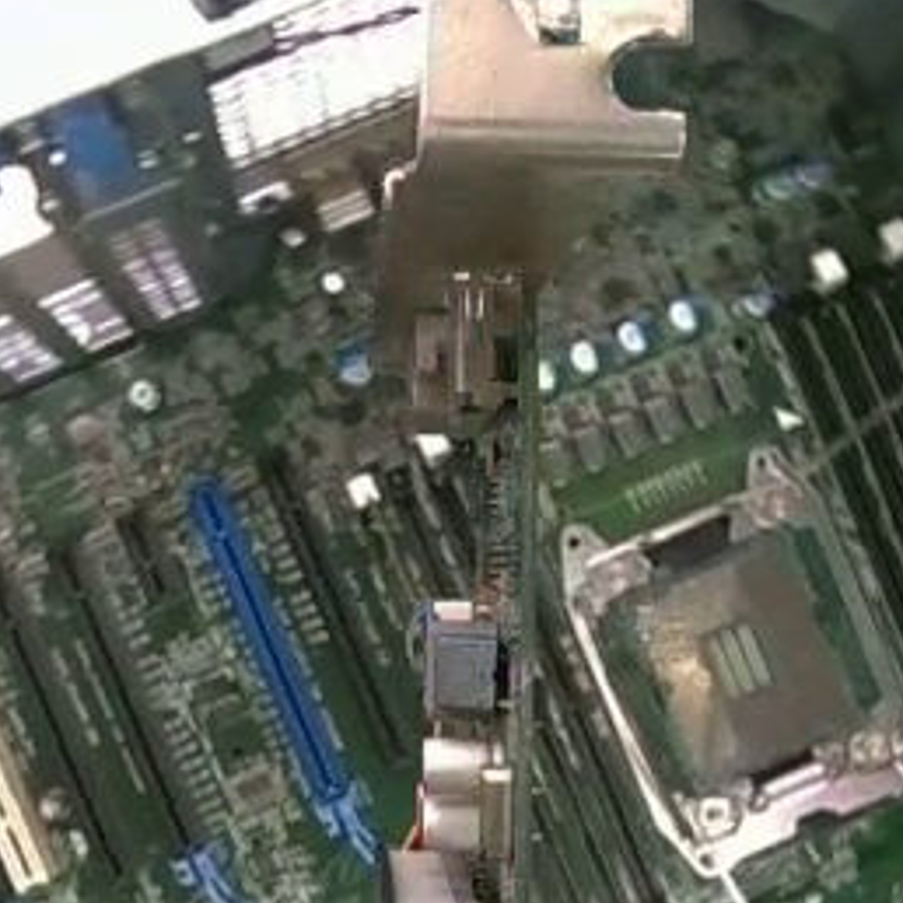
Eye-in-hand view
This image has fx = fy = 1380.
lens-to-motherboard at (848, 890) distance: 378 mm.
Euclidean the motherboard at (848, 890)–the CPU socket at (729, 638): 77 mm.
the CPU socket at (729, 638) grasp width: 78 mm.
